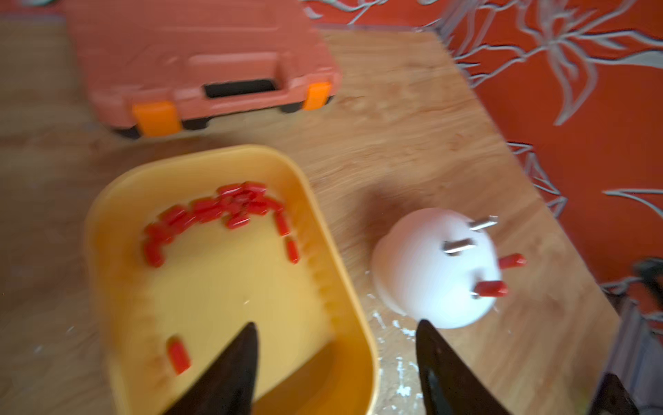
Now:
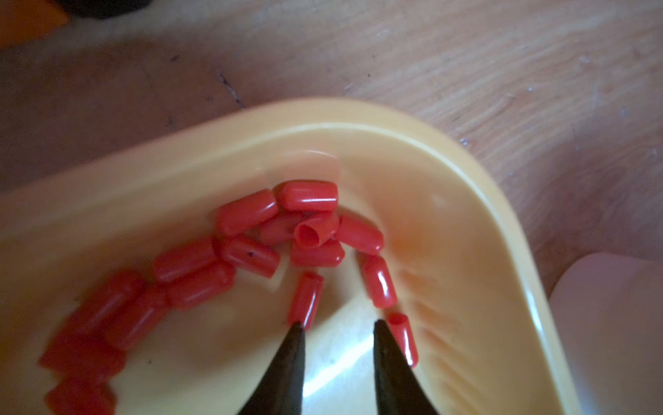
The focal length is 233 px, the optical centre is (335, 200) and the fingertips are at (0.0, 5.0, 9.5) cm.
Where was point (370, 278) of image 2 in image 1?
[278, 221]
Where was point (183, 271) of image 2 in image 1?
[204, 207]
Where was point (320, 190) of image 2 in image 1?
[259, 185]
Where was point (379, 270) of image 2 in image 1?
[282, 218]
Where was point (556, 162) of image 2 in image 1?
[369, 191]
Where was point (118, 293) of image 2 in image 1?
[177, 213]
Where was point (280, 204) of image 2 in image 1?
[243, 189]
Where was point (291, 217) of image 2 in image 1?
[247, 194]
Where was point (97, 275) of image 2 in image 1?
[170, 207]
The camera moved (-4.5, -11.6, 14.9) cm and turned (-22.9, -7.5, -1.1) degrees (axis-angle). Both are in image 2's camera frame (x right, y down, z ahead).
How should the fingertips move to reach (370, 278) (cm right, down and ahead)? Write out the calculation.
Same point in image 1: (278, 221)
Lens distortion: small
With the camera's turn undone = (278, 221) rotated by (22.9, 7.5, 1.1) degrees = (309, 125)
Shift in y = 125 - 278 = -153 px
Pixels from centre = 125 - 200 = -75 px
Depth = (focal length * move down - pixels from centre * move ahead) / shift = (233 * (-11.6) - (-75) * 14.9) / (-153) = (-2702.8 - (-1117.5)) / (-153) = -1585.3 / (-153) = 10.4 cm
Right of the camera ≈ 1.6 cm
Down from the camera ≈ 3.2 cm
Offset = (right, down, depth) - fingertips = (1.6, 3.2, 10.4) - (0.0, 5.0, 9.5) = (1.6, -1.8, 0.9) cm
Is that point where the fingertips would close? no
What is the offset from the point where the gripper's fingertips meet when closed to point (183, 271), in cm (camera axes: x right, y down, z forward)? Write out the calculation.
Same point in image 1: (204, 207)
Lens distortion: small
With the camera's turn undone = (204, 207) rotated by (22.9, 7.5, 1.1) degrees = (235, 110)
Shift in y = 110 - 271 = -161 px
Pixels from centre = 110 - 200 = -90 px
Depth = (focal length * move down - pixels from centre * move ahead) / shift = (233 * (-11.6) - (-90) * 14.9) / (-161) = (-2702.8 - (-1341)) / (-161) = -1361.8 / (-161) = 8.5 cm
Right of the camera ≈ -5.5 cm
Down from the camera ≈ 2.4 cm
Offset = (right, down, depth) - fingertips = (-5.5, 2.4, 8.5) - (0.0, 5.0, 9.5) = (-5.5, -2.6, -1.0) cm
Is that point where the fingertips would close? no
